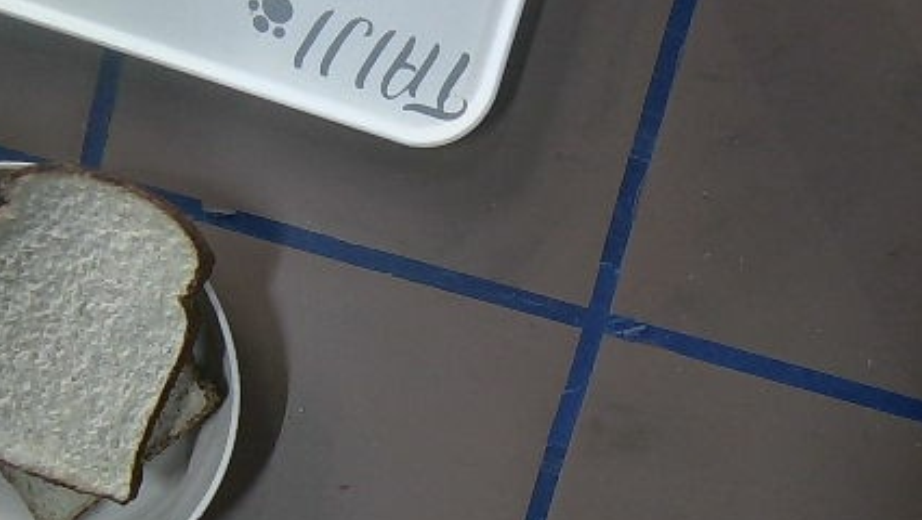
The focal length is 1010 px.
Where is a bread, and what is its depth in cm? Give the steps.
Pixel: (44, 360)
Opposite edges: (5, 464), (111, 180)
Apparent size = sqrt((111 - 5)**2 + (464 - 180)**2) = 303 px
Physical size ~ 13.4 cm
Depth = focal length * physical size / apparent size = 1010 * 13.4 / 303 = 44.7 cm
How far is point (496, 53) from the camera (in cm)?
44.6
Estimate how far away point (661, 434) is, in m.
0.473
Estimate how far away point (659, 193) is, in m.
0.459
